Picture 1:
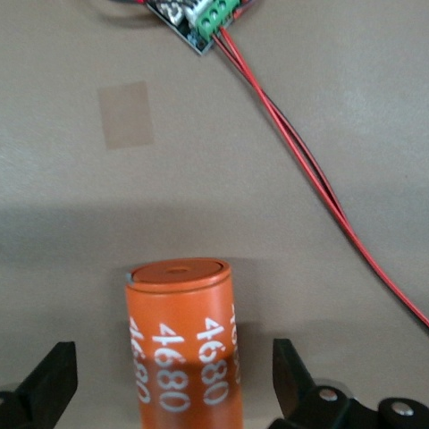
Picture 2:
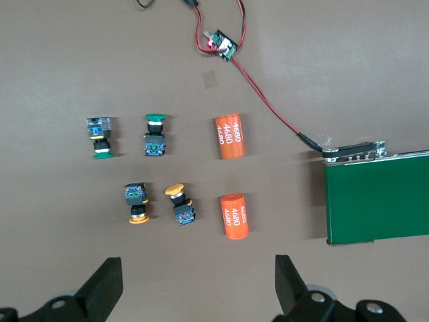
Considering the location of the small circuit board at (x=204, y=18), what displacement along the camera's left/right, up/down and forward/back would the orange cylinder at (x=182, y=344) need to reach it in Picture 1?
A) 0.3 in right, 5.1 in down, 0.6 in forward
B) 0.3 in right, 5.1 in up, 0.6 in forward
B

